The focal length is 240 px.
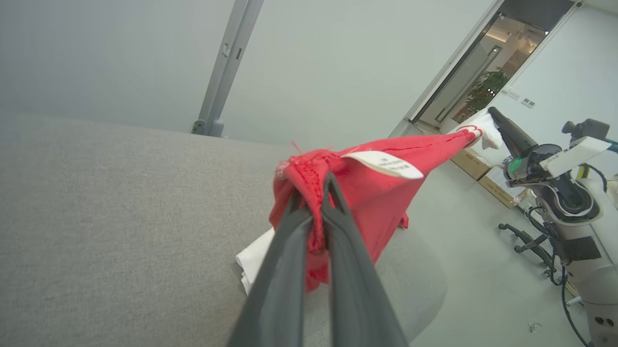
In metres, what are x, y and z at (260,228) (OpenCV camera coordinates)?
(-0.079, 0.090, 0.390)

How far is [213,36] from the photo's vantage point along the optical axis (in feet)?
2.098

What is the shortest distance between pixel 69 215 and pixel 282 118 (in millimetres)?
765

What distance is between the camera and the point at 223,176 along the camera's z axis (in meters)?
0.439

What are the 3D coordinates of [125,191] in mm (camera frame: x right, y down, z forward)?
(-254, 25, 322)

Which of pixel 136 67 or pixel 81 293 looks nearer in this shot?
pixel 81 293

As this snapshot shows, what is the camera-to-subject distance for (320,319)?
0.324m

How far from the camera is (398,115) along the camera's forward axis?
1292mm

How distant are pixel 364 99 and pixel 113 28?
3.038ft

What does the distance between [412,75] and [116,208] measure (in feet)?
4.106

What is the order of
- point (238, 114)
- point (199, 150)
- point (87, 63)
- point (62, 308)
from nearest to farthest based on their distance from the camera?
point (62, 308)
point (199, 150)
point (87, 63)
point (238, 114)

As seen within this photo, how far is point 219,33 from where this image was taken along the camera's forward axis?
64.0 cm

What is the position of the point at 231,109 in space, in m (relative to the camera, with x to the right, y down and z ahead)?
(-0.271, -0.228, 0.825)

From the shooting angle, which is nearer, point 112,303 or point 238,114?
point 112,303

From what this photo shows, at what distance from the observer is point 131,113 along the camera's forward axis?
66.8cm

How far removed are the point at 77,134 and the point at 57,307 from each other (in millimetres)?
277

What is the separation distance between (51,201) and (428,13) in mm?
1254

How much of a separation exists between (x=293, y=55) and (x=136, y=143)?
586 millimetres

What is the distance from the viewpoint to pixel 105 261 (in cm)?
25.3

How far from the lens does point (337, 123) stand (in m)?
1.125

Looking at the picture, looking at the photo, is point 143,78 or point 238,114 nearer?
point 143,78

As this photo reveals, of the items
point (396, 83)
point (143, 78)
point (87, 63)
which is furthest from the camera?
point (396, 83)

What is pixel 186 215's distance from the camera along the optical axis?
0.342 m
